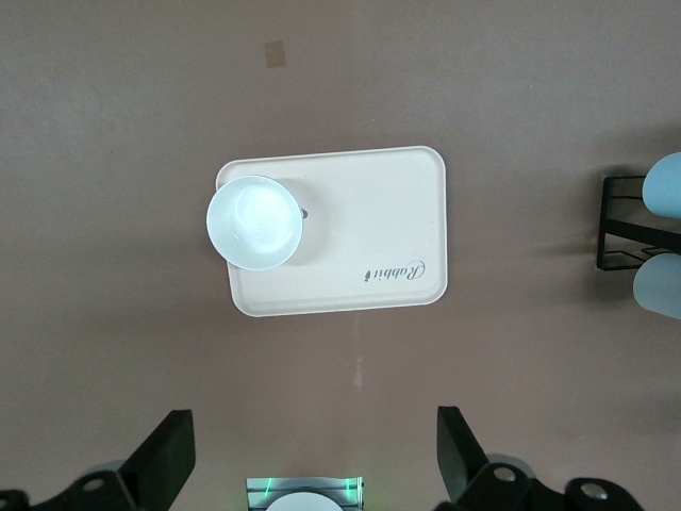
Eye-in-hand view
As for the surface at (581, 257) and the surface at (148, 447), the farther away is the surface at (581, 257).
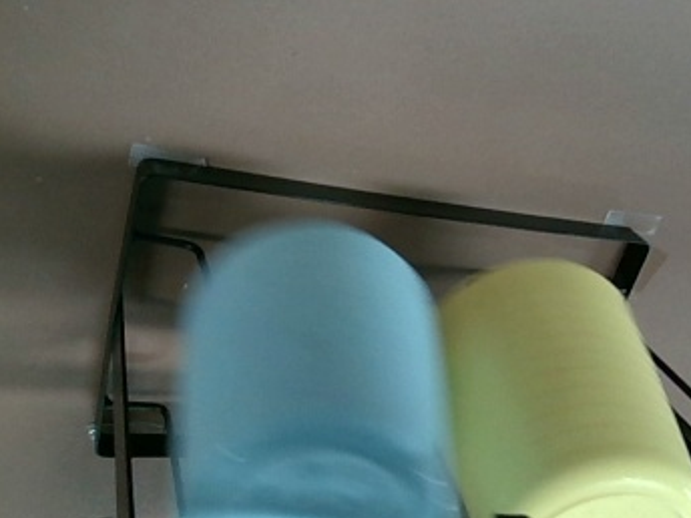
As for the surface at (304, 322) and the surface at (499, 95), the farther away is the surface at (499, 95).
